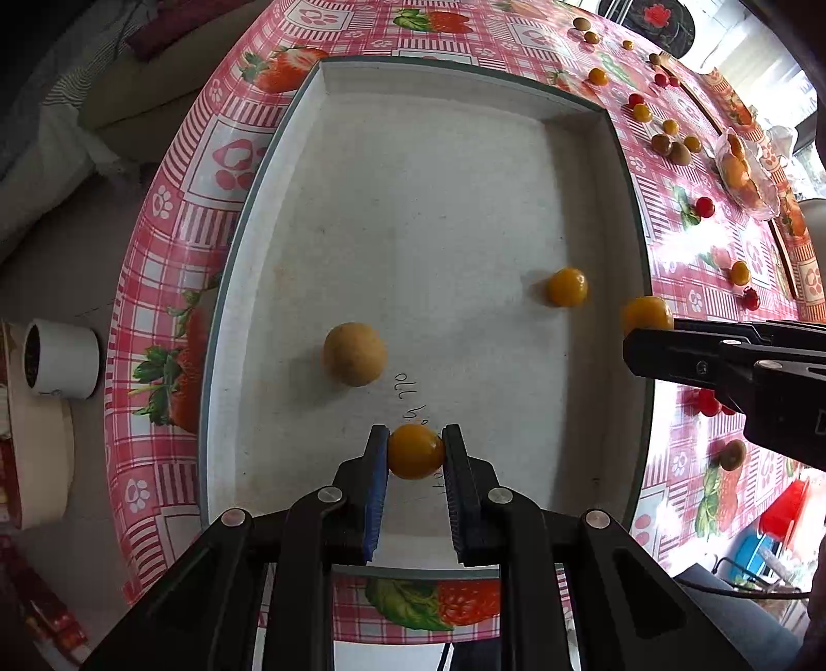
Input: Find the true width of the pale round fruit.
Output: 0.028 m wide.
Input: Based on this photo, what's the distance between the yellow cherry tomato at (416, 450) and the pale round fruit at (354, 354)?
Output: The distance is about 0.046 m.
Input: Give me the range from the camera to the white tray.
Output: Somewhere near 0.165 m.
